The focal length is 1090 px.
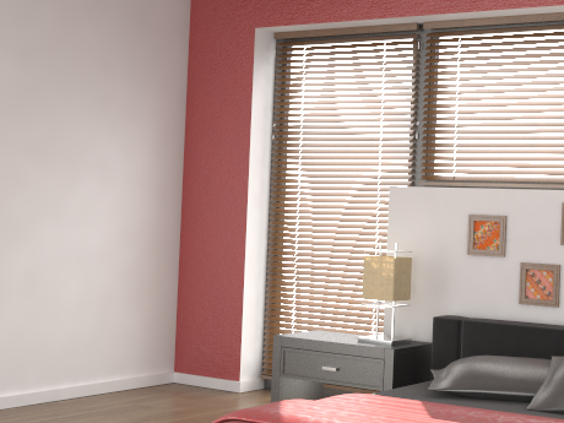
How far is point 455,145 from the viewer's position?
18.9 feet

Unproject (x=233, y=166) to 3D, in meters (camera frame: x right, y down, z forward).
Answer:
(-0.28, -0.26, 6.36)

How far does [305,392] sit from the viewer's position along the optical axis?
5636 millimetres

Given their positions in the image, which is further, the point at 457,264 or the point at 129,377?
the point at 129,377

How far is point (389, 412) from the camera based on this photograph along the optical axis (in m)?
3.77

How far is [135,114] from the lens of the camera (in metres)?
6.24

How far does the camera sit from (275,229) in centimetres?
638

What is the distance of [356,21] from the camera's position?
591 cm

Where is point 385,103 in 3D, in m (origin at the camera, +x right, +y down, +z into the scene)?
(0.58, -0.60, 6.04)

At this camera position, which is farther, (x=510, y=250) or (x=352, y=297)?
(x=352, y=297)

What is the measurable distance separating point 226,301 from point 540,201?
6.76ft

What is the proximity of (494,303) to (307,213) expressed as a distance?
4.60 ft

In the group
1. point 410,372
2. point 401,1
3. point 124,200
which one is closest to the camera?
point 410,372

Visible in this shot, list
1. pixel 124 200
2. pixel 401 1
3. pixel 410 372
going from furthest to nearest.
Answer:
pixel 124 200 > pixel 401 1 > pixel 410 372

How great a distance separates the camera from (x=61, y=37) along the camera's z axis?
578 centimetres

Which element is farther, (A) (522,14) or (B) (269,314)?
(B) (269,314)

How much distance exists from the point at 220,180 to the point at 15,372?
1.61 meters

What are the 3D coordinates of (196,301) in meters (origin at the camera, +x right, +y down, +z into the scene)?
(-0.50, 0.53, 6.49)

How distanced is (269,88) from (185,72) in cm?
54

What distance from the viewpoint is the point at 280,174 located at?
638 centimetres

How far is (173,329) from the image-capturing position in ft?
21.5

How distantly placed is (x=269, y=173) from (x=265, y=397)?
1309mm

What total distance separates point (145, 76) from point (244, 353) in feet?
5.56
